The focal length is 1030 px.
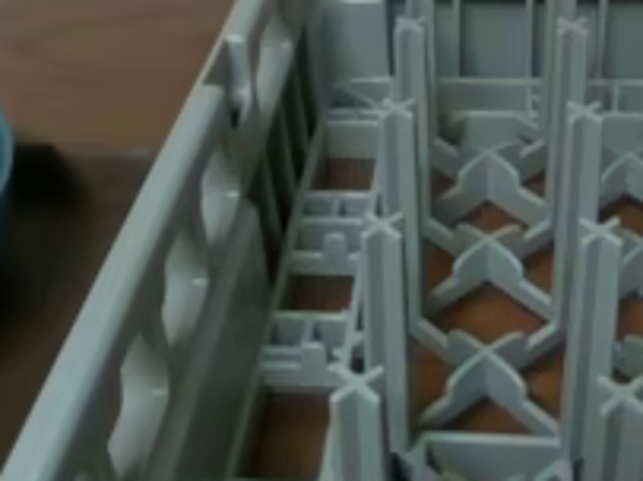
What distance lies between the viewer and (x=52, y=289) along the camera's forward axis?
383 millimetres

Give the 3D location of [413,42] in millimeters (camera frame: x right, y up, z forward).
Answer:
(35, 75, 381)

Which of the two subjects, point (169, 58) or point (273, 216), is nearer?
point (273, 216)

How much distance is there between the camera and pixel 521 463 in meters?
0.28

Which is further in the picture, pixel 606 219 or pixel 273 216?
pixel 606 219

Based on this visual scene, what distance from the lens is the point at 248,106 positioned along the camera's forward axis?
1.063ft

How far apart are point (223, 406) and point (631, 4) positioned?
0.767ft

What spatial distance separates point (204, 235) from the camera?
0.923 ft

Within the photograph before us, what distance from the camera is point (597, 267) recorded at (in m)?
0.25

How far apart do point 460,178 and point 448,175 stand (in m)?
0.02

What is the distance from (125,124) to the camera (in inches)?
18.56

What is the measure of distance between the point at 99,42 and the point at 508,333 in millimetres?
302

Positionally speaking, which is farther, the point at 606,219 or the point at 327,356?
the point at 606,219

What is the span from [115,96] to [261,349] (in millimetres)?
212

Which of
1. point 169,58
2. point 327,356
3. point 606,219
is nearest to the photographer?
point 327,356

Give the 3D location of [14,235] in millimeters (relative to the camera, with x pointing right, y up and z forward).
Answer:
(-118, 3, 409)

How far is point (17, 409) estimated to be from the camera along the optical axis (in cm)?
33.8

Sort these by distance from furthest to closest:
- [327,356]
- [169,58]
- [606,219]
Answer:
[169,58], [606,219], [327,356]

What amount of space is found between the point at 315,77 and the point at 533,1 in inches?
3.77

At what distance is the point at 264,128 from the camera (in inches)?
13.48

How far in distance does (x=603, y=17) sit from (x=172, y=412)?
0.25m

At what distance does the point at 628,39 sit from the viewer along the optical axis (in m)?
0.41

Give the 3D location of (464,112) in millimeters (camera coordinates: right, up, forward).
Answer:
(61, 54, 430)
